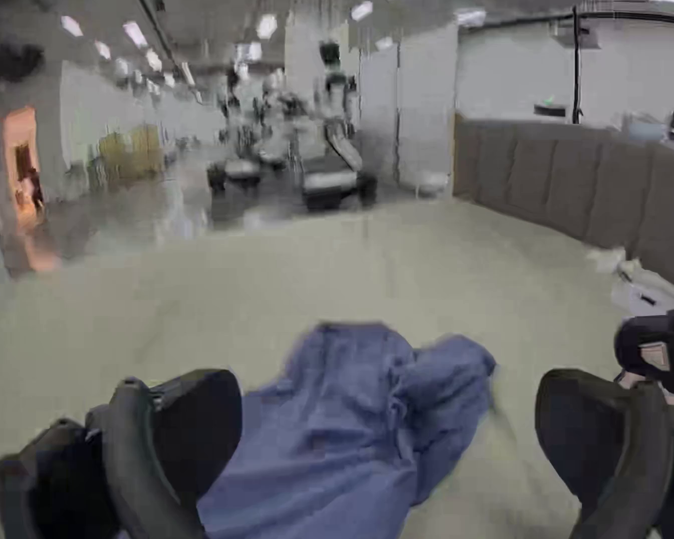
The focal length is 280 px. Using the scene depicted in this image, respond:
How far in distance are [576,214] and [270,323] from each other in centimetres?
87.5

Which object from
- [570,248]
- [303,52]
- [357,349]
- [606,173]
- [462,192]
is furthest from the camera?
[303,52]

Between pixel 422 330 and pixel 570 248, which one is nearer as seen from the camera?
pixel 422 330

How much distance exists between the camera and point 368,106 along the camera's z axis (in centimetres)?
356.3

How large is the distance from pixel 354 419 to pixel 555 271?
1.985 feet

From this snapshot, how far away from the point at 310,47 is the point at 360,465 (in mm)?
6493

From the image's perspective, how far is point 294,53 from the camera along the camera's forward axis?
4.677 metres

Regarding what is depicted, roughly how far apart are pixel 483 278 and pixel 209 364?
575mm

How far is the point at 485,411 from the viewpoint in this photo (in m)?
0.289

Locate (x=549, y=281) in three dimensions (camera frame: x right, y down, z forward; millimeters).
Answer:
(480, 41, 526)

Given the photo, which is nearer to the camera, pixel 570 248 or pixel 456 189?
pixel 570 248

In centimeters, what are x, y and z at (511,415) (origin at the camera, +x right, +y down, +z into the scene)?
(20.2, 18.7, 27.7)

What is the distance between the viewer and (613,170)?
0.474m

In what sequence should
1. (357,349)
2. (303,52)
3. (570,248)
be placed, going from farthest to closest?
(303,52)
(570,248)
(357,349)

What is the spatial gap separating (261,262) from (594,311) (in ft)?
2.644

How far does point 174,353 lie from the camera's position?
439 mm

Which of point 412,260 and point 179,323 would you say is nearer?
point 179,323

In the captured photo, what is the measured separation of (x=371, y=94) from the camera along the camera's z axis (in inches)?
134.89

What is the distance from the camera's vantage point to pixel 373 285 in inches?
24.23

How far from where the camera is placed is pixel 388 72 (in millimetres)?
2970

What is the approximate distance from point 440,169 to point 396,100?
45.61 inches

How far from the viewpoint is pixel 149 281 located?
693mm

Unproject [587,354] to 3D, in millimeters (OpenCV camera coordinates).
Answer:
(385, 152, 320)
